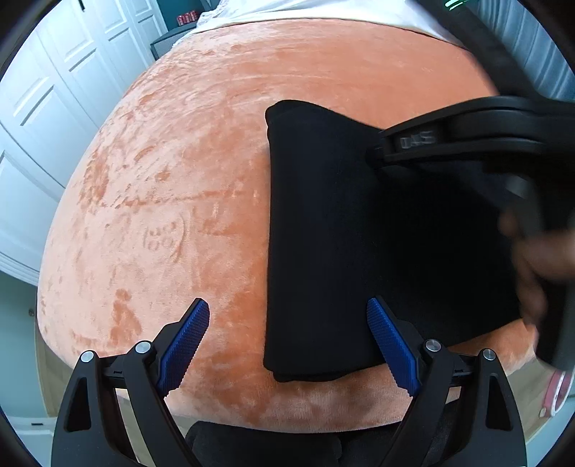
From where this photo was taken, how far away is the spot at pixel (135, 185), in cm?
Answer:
24.3 cm
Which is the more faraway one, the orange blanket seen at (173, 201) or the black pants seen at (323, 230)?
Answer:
the orange blanket
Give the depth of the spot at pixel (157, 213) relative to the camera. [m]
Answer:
0.218 m
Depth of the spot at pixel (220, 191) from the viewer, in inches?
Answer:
8.7 in
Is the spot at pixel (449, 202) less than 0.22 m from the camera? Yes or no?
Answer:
yes
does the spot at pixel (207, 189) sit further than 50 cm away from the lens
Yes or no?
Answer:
no
